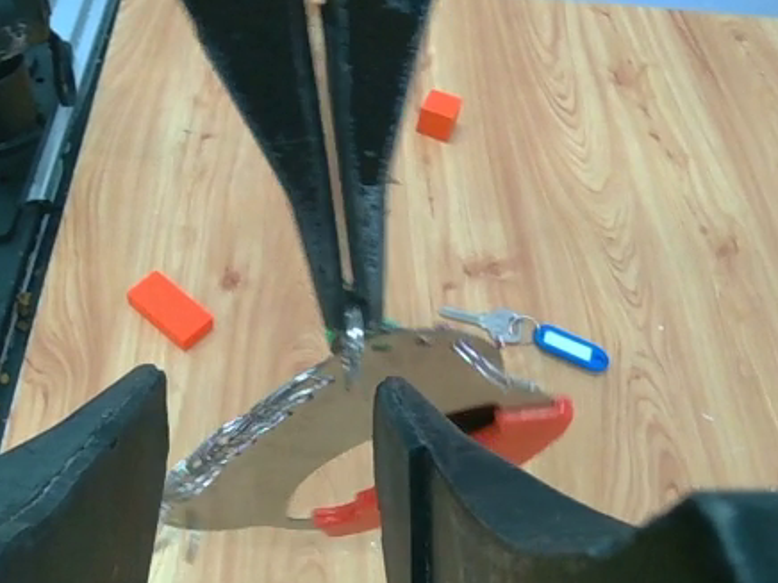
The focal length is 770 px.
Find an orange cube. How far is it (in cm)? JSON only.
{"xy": [166, 307], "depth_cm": 46.3}
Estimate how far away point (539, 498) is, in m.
0.083
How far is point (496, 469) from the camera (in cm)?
9.3
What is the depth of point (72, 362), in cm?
44.8
